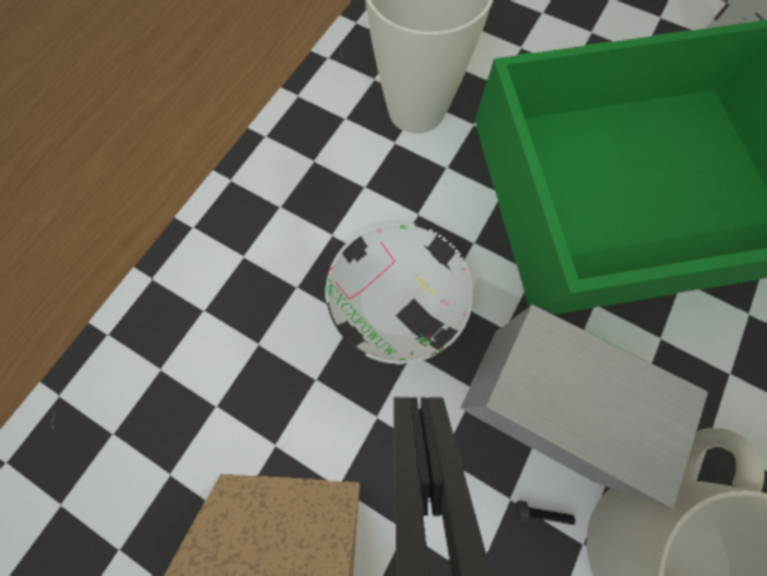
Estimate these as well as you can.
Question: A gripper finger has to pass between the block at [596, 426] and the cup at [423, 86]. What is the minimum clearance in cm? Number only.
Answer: 16

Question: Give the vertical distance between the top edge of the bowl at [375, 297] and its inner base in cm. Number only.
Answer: 2

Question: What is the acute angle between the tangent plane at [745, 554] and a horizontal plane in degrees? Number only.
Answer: 83

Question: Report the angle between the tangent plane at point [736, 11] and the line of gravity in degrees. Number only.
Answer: 0

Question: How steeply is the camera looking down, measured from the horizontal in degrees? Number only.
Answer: 73

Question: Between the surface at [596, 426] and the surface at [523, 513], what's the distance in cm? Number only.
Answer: 8

